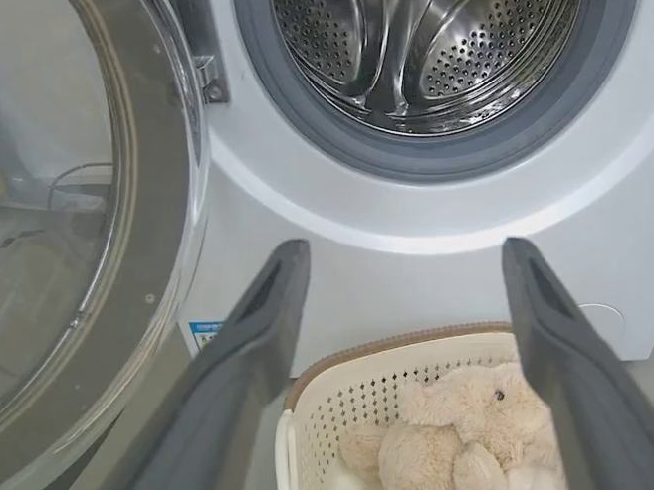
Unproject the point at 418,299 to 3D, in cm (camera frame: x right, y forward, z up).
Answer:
(10.6, 56.4, -6.5)

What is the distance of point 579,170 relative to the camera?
1.514ft

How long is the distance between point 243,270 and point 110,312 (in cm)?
23.4

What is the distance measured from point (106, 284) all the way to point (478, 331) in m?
0.375

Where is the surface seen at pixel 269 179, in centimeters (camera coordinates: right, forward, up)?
(-5.8, 50.9, 6.7)

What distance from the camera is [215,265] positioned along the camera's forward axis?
0.561 meters

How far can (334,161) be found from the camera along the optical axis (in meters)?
0.494

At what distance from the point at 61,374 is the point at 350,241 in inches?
11.39

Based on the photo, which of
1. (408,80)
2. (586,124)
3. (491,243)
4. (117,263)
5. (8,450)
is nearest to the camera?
(8,450)

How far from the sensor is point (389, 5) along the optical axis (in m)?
0.734

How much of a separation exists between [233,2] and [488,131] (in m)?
0.262

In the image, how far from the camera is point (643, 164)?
43.0cm

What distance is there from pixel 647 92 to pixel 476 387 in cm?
32.9

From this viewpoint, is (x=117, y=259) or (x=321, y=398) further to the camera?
(x=321, y=398)

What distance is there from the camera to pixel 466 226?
516 mm

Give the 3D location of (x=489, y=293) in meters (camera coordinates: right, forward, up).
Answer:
(0.188, 0.548, -0.058)

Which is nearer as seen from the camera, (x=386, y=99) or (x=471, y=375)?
(x=471, y=375)

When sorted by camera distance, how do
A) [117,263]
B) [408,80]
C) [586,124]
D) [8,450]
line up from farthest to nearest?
1. [408,80]
2. [586,124]
3. [117,263]
4. [8,450]

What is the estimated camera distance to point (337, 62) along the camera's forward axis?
790mm

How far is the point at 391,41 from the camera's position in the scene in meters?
0.768

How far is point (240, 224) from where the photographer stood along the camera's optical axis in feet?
1.714

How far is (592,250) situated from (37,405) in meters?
0.503

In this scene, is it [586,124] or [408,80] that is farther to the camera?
[408,80]
